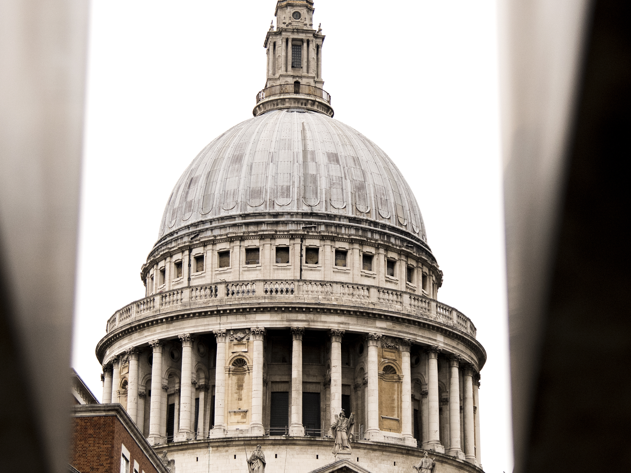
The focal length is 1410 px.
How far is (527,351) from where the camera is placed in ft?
18.9

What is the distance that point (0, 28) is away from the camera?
14.0 ft

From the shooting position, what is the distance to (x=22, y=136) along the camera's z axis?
476 centimetres

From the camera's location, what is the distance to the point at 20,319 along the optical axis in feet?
16.9

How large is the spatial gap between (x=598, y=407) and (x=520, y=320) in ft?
1.76

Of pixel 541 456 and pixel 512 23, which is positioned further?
pixel 541 456

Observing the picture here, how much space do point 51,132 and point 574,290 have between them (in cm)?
202

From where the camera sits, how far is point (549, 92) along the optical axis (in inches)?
185

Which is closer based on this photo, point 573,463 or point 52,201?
point 52,201

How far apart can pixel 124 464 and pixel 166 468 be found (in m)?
22.1

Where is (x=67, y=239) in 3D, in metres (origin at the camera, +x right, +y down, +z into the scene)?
(-0.98, 0.01, 5.56)

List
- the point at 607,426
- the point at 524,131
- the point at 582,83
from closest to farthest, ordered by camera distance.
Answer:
1. the point at 582,83
2. the point at 524,131
3. the point at 607,426

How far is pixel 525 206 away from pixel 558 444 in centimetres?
128

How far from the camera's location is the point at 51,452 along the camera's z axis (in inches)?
231

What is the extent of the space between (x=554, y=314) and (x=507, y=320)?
88cm

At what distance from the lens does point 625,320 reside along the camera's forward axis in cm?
555

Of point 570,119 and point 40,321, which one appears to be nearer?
point 570,119

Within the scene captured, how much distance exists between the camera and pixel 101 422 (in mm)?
46736

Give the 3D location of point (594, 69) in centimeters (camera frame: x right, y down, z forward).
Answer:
(83, -50, 423)

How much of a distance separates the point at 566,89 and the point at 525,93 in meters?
0.57

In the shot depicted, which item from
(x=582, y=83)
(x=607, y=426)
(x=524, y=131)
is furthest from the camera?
(x=607, y=426)

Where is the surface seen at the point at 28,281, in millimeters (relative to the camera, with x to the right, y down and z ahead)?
(-1059, 167, 5188)

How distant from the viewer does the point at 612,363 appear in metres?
5.78
